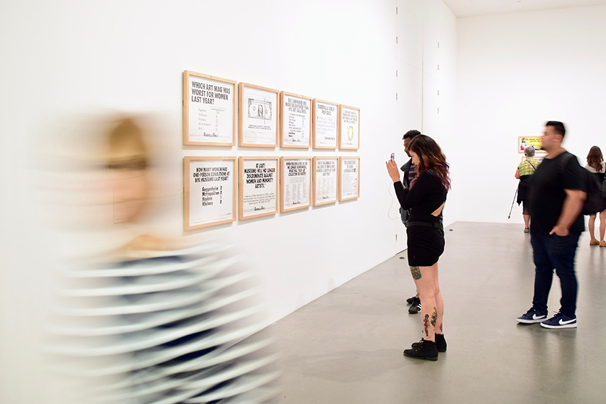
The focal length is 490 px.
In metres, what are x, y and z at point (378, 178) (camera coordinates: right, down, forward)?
(0.96, -0.30, 6.24)

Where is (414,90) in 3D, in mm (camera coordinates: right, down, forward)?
(1737, -1743, 7684)

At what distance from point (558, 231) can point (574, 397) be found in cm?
129

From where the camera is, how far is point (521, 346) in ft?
11.6

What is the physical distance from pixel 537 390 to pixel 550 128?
192 centimetres

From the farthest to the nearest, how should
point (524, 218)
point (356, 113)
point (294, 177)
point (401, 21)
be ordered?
point (524, 218)
point (401, 21)
point (356, 113)
point (294, 177)

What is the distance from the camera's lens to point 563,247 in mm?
3689

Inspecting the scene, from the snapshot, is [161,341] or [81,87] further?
[81,87]

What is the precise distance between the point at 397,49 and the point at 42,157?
5740 millimetres

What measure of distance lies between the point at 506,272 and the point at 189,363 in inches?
221

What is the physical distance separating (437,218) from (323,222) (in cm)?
176

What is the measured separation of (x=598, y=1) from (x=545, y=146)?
785cm

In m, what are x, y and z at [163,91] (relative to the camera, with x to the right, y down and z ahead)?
(-0.81, -0.64, 2.87)

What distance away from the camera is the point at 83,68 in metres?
2.35

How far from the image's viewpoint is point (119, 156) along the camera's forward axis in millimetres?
829

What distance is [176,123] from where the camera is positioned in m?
2.97

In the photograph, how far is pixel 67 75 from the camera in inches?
89.2

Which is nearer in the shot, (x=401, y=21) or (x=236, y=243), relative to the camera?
(x=236, y=243)

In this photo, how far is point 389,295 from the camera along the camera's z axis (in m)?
4.81

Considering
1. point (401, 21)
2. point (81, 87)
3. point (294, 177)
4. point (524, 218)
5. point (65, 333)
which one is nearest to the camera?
point (65, 333)

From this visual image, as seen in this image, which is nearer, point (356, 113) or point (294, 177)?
point (294, 177)

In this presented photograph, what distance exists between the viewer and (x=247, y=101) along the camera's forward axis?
357 cm

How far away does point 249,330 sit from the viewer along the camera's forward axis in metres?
1.04
